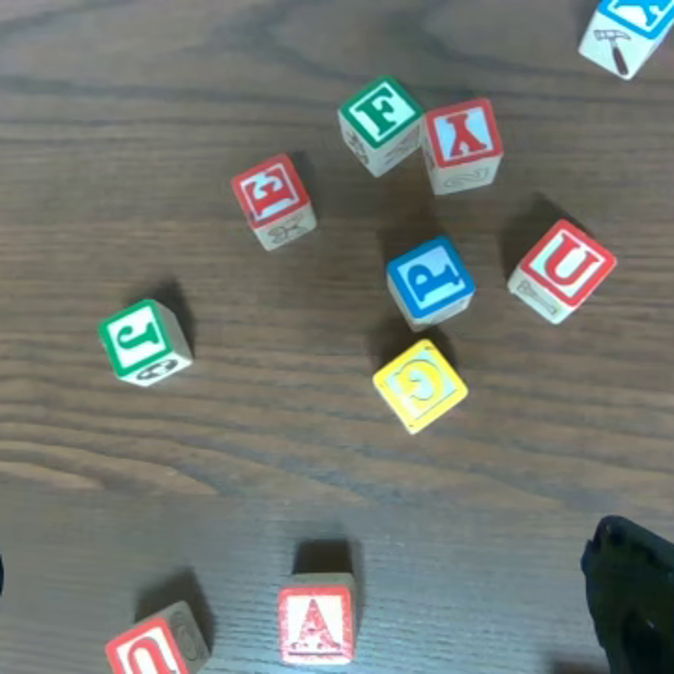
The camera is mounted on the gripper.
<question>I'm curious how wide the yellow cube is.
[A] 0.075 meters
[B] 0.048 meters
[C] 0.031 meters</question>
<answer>C</answer>
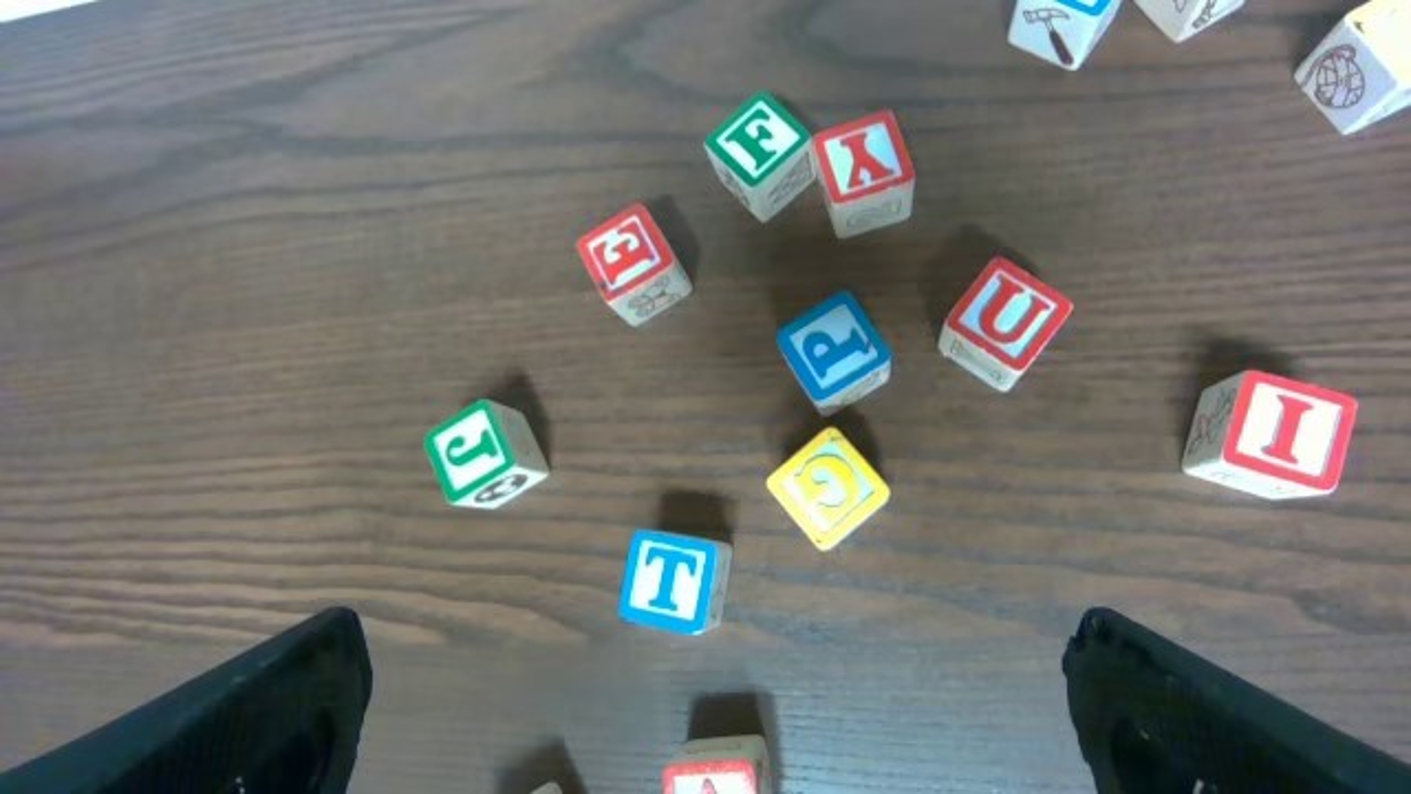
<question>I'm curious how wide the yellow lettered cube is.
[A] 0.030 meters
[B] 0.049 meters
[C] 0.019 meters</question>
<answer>A</answer>
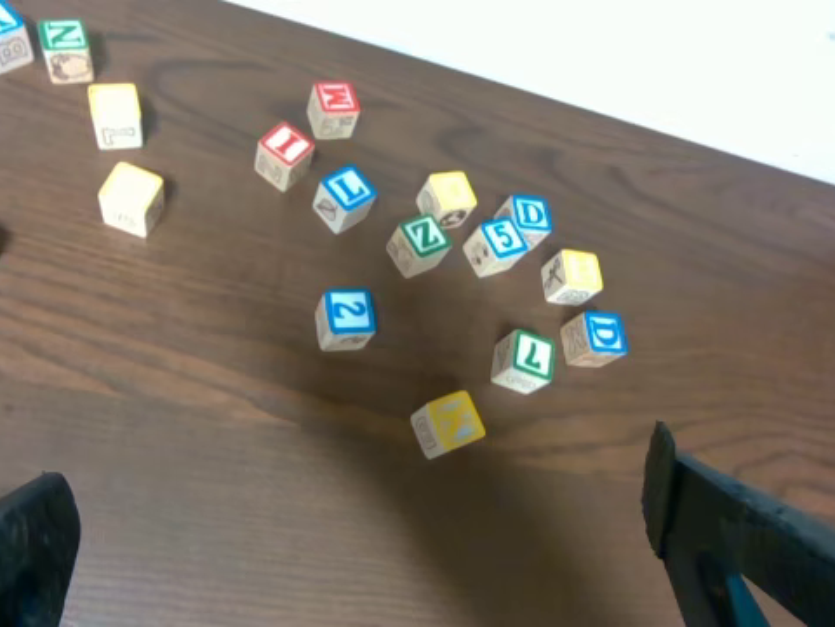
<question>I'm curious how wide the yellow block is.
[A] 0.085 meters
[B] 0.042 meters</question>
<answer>B</answer>
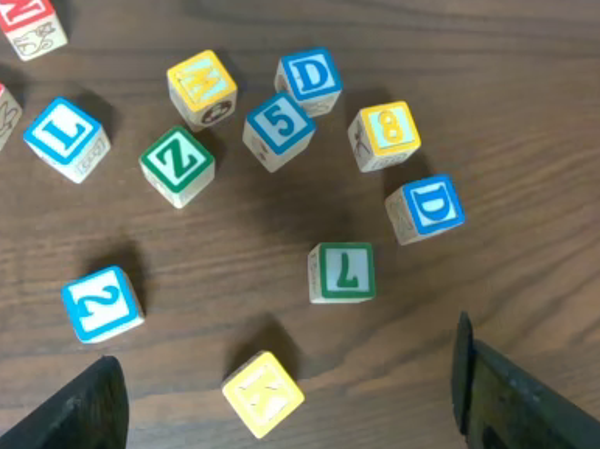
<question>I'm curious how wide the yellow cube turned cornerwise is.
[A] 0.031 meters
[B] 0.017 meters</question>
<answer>A</answer>
